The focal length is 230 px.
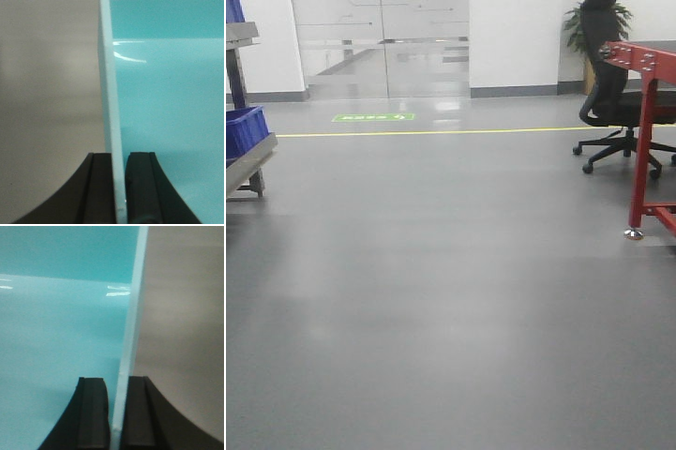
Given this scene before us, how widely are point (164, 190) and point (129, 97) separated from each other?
130 millimetres

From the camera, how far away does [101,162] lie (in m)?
0.10

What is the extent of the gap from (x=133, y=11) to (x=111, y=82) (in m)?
0.10

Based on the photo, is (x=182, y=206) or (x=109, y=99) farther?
(x=109, y=99)

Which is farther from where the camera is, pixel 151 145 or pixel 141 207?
pixel 151 145

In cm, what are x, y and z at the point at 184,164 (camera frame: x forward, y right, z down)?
(19.7, 6.1, 4.4)

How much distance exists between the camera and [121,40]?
20.7cm

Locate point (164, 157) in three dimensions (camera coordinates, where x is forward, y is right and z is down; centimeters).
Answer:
(20.0, 4.5, 4.0)

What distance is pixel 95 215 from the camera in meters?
0.07

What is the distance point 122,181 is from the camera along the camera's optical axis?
0.260ft

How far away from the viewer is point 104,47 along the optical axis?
0.312 feet

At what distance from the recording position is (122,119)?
0.657 ft

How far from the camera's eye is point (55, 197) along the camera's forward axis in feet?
0.25

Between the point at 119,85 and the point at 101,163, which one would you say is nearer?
the point at 101,163

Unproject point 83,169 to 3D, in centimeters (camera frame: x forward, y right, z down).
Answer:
(9.2, -1.1, 2.3)

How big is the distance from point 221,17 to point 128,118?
0.12 m

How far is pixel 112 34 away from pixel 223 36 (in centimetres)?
10.2

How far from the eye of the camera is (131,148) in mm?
197

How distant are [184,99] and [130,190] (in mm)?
141

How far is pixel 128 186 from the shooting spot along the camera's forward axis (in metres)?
0.08

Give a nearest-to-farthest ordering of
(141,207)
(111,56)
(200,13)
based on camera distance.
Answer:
1. (141,207)
2. (111,56)
3. (200,13)

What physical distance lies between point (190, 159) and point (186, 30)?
0.363ft

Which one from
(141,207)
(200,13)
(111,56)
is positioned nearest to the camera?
(141,207)
